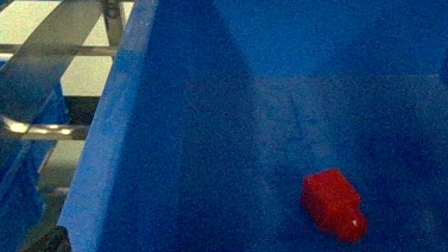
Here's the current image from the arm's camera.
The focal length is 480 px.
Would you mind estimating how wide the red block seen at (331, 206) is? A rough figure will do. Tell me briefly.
About 4 cm, judging by the image.

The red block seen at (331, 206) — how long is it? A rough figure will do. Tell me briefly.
I'd put the red block seen at (331, 206) at 6 cm.

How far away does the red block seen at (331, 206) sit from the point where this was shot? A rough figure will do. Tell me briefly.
Depth: 37 cm.

